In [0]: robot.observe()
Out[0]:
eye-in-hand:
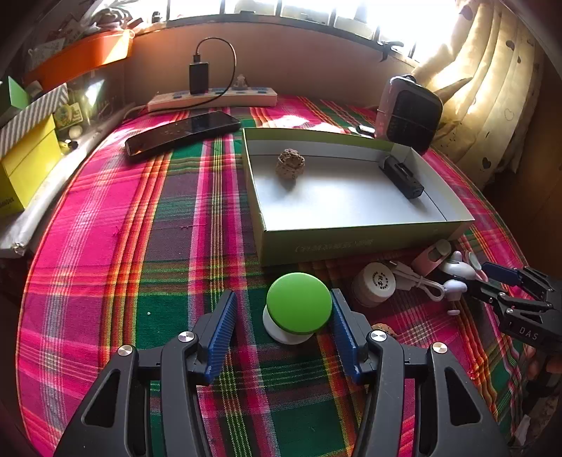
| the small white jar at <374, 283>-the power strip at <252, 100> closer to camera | small white jar |
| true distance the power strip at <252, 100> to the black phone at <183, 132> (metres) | 0.183 |
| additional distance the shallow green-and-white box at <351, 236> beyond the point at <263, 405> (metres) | 0.043 |
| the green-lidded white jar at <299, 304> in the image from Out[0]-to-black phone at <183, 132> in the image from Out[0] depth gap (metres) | 0.137 |
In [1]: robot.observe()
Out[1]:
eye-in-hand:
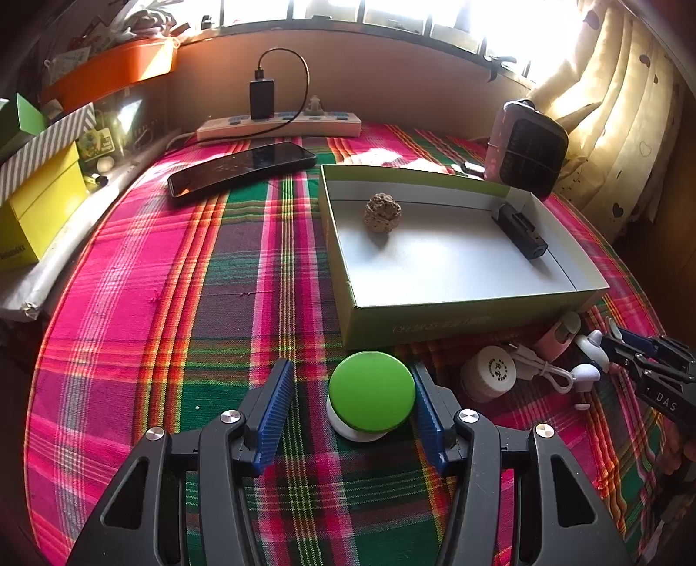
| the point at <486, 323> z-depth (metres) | 0.138 |
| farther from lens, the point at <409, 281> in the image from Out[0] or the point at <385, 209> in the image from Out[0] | point at <385, 209> in the image from Out[0] |
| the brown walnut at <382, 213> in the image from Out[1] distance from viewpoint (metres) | 0.183 |
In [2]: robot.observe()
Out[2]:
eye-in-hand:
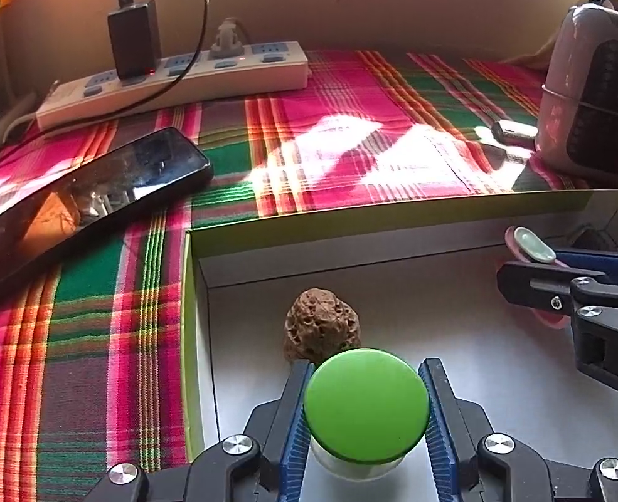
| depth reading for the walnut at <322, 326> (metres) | 0.123 |
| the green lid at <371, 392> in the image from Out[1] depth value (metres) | 0.095 |
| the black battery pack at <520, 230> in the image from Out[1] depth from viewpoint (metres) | 0.213 |
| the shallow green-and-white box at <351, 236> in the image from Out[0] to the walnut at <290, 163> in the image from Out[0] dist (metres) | 0.095 |
